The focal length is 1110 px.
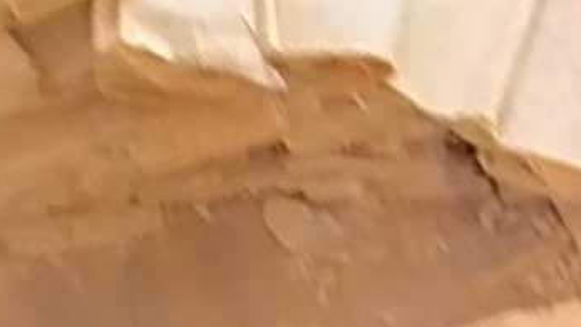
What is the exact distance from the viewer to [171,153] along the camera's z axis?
736 mm

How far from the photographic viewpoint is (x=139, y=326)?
0.74 metres

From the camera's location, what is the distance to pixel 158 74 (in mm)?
708

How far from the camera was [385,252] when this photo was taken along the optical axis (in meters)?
0.80

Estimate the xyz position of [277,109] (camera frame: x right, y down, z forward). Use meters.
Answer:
(-0.009, -0.036, 0.747)

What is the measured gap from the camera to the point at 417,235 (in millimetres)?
810

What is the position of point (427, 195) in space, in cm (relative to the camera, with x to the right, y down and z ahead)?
(10.1, 2.4, 82.8)

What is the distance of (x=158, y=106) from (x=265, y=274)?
141 mm

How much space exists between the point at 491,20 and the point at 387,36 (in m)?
0.09

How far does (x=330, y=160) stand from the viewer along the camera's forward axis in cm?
81.0

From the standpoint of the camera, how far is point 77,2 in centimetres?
73.2

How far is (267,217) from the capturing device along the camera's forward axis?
81.8 cm

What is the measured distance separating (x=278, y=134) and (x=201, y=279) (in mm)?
112

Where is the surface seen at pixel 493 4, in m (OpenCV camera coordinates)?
(0.154, -0.121, 0.849)

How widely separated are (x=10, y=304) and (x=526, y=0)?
0.45 m

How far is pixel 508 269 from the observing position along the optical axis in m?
0.80
